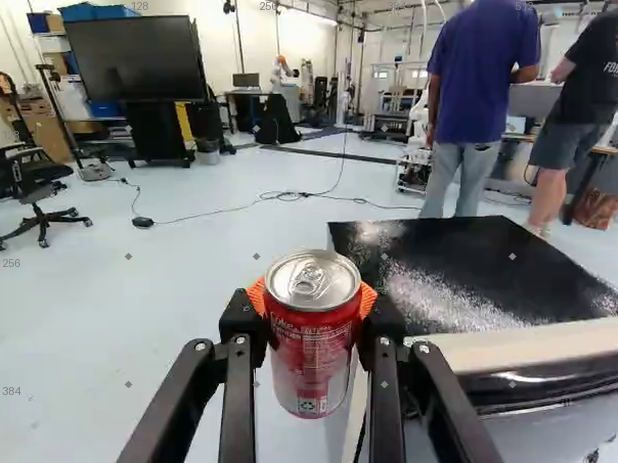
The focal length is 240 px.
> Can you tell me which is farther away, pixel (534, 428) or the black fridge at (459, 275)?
the black fridge at (459, 275)
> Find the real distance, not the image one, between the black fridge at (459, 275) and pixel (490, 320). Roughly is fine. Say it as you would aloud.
one hundred two millimetres
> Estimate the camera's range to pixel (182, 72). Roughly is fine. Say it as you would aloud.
three thousand two hundred thirty-one millimetres
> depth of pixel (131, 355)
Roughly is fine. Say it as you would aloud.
one thousand one hundred thirty-nine millimetres
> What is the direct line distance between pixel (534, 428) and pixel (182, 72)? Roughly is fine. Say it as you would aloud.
four thousand one hundred ninety-eight millimetres
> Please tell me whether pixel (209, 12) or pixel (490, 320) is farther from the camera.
pixel (209, 12)
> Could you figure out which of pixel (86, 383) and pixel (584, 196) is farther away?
pixel (584, 196)
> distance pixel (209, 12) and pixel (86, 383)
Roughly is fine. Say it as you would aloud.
seven thousand one hundred fifty-nine millimetres
